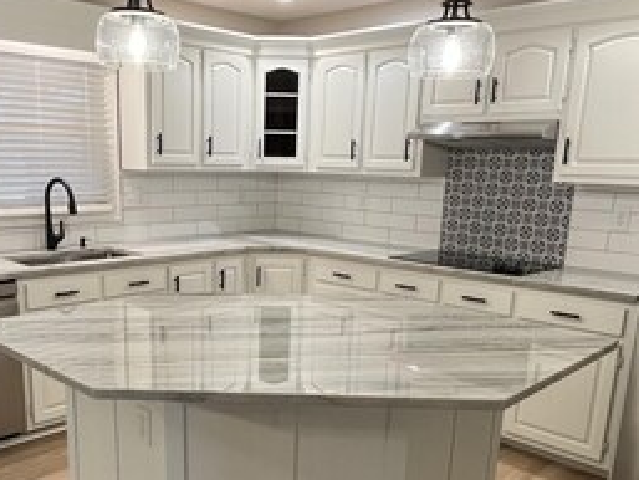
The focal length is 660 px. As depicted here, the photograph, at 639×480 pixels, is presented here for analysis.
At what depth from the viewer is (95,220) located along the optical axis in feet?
13.7

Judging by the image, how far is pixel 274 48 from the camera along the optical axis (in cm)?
474

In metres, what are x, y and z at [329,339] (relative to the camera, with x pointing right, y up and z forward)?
(0.02, -0.33, 2.11)

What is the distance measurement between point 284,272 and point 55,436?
1827 millimetres

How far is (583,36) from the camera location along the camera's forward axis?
3.59 meters

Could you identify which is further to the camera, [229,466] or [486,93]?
[486,93]

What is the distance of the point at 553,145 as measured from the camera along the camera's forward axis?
392 centimetres

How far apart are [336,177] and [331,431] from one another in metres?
3.27

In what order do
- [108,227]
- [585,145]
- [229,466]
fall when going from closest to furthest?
[229,466] → [585,145] → [108,227]

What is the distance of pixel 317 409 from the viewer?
1.88 m

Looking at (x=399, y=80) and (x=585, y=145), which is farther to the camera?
(x=399, y=80)

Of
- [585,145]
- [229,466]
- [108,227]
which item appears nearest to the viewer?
[229,466]

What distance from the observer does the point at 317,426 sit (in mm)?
1895

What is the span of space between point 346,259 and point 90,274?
5.12 feet

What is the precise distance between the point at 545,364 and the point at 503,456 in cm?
190

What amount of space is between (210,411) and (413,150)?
8.91 ft

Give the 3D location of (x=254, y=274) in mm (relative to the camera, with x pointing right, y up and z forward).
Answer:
(-465, -258, 4481)

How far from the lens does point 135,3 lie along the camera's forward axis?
205cm

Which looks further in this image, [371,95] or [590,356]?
[371,95]

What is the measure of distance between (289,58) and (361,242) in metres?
1.36

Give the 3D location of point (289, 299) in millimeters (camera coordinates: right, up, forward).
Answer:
(-137, -254, 2676)

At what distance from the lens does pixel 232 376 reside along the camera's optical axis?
1.68m

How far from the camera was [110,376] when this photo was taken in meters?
1.62
